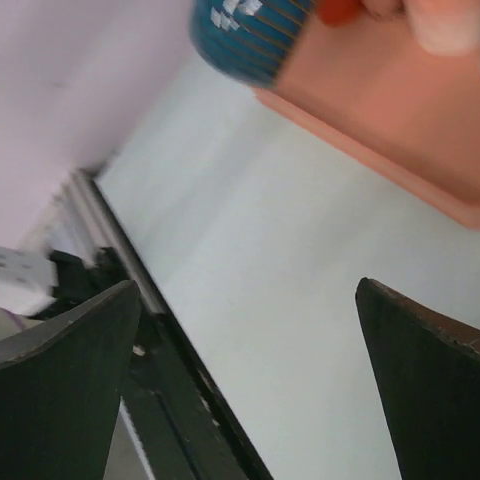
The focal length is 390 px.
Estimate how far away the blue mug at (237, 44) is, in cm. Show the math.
True span ≈ 6.2 cm
Endpoints: (193, 44), (293, 44)
Span in the image = 293 - 193 = 100 px
Distance from the camera = focal length * true span / span in the image = 390 * 6.2 / 100 = 24.2 cm
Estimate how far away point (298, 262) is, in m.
0.457
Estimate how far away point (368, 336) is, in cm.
13.9
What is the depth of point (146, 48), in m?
0.658
